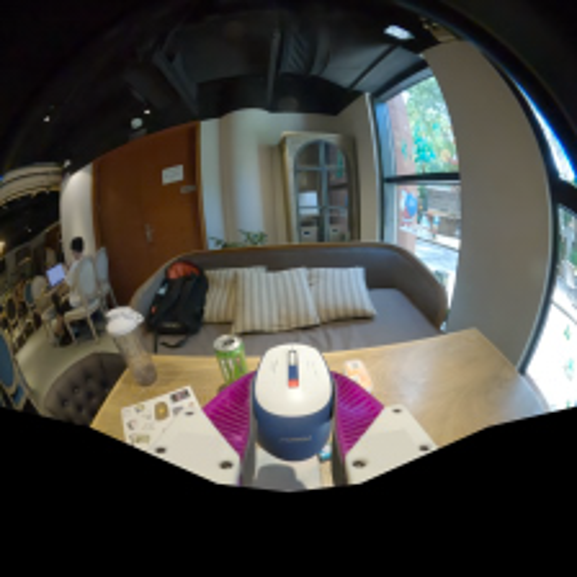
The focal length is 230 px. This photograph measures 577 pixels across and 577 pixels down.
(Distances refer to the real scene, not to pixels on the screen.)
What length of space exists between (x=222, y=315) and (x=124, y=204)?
2822 mm

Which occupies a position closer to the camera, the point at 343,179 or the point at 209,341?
the point at 209,341

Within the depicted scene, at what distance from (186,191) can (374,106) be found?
2.57 metres

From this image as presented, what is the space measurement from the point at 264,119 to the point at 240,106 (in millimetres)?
376

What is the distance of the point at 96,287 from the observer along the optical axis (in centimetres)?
222.1

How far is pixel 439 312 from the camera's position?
98.8 cm

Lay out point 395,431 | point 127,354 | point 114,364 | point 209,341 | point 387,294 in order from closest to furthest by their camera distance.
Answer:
point 395,431 < point 127,354 < point 114,364 < point 209,341 < point 387,294

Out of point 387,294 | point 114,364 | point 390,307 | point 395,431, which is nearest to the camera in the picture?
point 395,431

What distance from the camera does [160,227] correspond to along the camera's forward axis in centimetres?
271.9

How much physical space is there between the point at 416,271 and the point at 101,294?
140.87 inches

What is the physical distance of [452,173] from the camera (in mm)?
1065

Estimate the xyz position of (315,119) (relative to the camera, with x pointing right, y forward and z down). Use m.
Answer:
(0.371, 2.474, -2.343)

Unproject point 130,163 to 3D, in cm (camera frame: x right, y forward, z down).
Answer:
(-239.9, 232.7, -187.7)

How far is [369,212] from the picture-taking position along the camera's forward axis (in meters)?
2.28

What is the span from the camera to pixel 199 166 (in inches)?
95.85

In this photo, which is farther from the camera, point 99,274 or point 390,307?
point 99,274

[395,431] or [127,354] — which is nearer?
[395,431]

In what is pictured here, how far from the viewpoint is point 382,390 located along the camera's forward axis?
445 millimetres

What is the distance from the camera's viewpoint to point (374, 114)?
172.5cm

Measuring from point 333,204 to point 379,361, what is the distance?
232.6 cm

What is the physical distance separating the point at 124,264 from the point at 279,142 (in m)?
2.85

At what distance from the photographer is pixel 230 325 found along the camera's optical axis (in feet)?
3.99

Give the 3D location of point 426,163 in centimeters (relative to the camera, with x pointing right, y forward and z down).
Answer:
(114.3, 139.0, -103.4)
